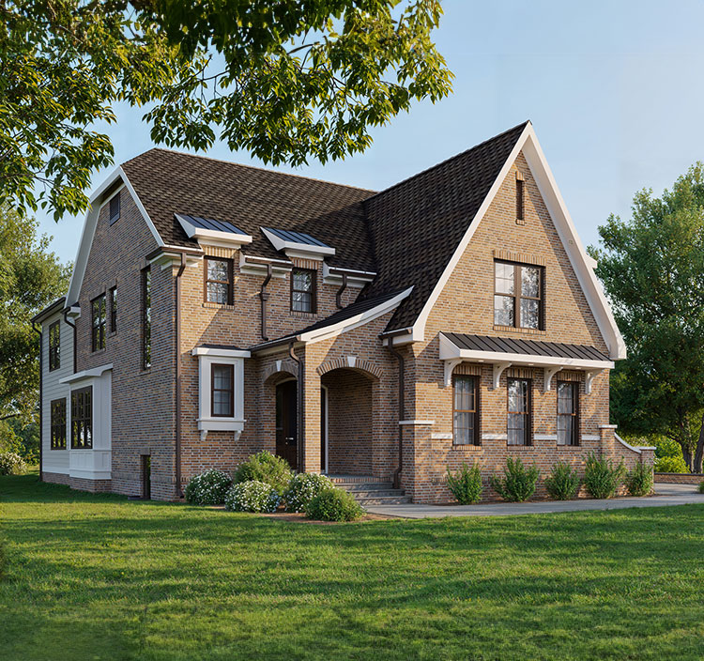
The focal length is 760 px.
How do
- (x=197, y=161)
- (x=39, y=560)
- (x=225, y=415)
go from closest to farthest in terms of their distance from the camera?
(x=39, y=560), (x=225, y=415), (x=197, y=161)

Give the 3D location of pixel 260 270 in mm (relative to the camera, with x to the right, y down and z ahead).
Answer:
(-2507, -1633, 20750)

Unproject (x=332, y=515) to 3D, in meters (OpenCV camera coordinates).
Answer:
(-0.36, 3.43, 14.00)

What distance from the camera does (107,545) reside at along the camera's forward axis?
11.2 m

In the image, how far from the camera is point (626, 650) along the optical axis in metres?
6.04

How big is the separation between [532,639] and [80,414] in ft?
71.6

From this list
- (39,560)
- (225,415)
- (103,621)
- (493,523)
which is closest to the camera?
(103,621)

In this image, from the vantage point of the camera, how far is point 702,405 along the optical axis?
32.3 m

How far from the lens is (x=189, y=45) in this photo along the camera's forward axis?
749 centimetres

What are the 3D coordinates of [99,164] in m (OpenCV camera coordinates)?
(-3.83, -2.52, 11.50)

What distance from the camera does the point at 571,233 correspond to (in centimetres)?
2095

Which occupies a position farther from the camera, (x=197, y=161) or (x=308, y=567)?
(x=197, y=161)

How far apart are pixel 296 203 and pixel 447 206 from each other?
5.20 meters

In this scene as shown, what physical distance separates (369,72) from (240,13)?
2926mm

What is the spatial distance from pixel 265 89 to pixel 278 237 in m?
11.2

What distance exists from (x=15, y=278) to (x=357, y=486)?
26854 mm

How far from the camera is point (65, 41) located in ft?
34.4

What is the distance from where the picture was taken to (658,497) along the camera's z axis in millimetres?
20125

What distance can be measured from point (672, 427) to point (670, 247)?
795cm

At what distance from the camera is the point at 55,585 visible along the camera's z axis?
857cm

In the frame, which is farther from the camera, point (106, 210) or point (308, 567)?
point (106, 210)

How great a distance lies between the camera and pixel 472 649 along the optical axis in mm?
6102

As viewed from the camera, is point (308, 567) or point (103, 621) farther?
point (308, 567)
